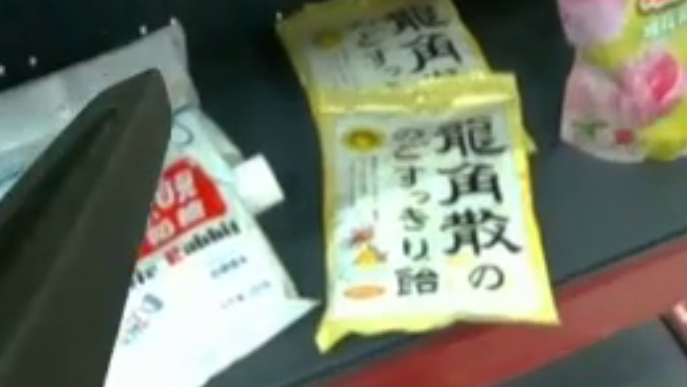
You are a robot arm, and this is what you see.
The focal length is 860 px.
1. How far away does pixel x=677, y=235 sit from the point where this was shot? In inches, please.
~20.2 inches
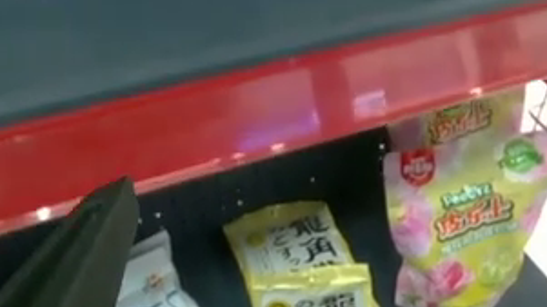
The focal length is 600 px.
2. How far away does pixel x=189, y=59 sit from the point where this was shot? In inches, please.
~10.6 inches
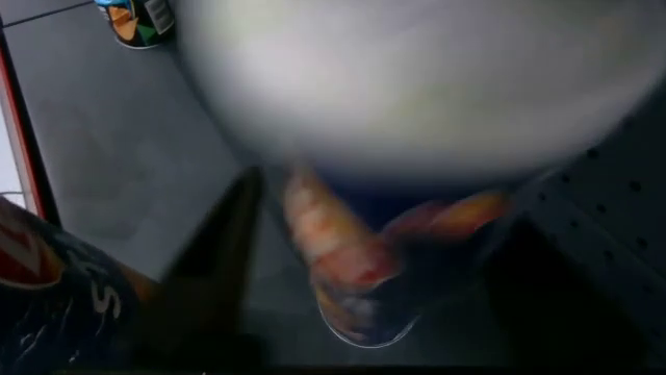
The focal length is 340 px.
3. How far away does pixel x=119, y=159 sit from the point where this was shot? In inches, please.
~10.9 inches
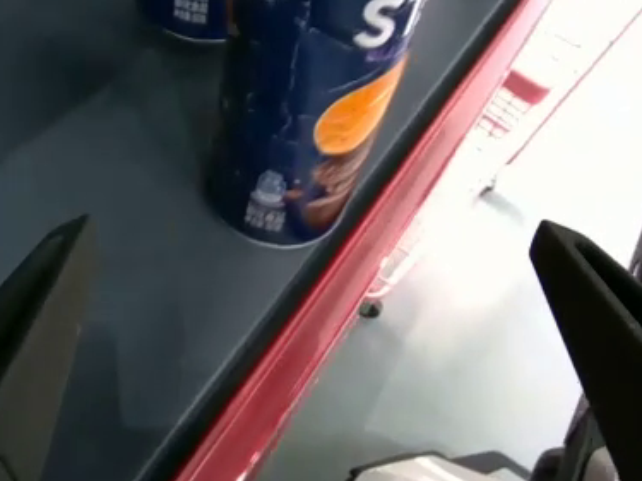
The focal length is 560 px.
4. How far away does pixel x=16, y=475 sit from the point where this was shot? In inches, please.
~3.1 inches
